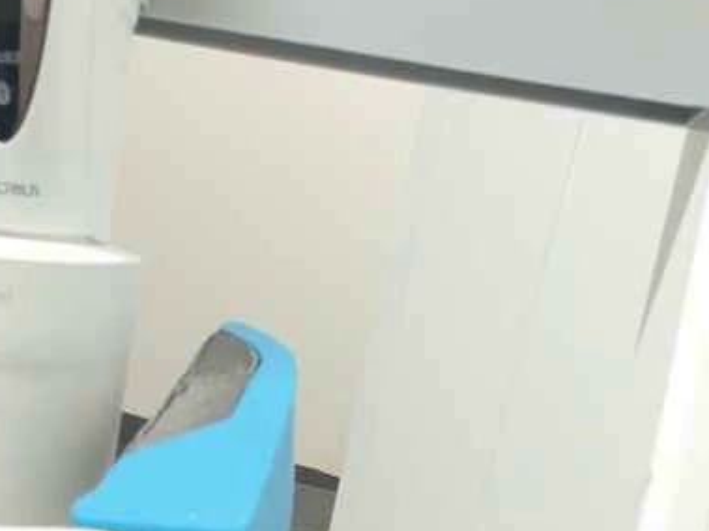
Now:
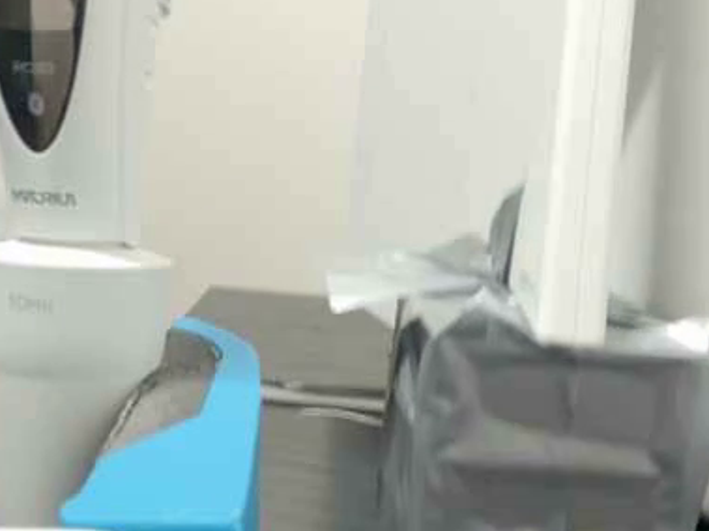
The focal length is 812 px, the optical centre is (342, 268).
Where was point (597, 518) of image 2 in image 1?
out of view
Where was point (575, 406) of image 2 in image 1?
out of view
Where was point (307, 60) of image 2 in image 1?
[356, 158]
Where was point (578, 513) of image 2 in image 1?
out of view
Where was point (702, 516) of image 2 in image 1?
out of view
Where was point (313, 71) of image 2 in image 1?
[361, 170]
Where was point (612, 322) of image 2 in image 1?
out of view
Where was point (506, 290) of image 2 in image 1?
out of view
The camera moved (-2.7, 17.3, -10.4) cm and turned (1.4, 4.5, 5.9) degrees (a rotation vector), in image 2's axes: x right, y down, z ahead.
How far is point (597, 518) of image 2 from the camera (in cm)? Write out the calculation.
In image 1: out of view, so can't triangulate
Estimated depth ≈ 26.8 cm
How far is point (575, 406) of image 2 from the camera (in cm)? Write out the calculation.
In image 1: out of view, so can't triangulate
Estimated depth ≈ 25.8 cm
